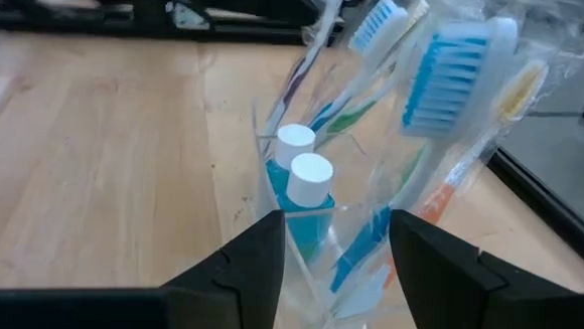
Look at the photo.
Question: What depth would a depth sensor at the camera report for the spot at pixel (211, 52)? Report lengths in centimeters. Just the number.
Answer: 50.2

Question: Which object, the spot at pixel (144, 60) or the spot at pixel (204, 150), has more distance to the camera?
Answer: spot at pixel (144, 60)

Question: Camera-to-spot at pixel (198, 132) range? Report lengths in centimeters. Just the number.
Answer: 34.3

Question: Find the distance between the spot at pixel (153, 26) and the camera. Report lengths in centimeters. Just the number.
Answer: 49.8

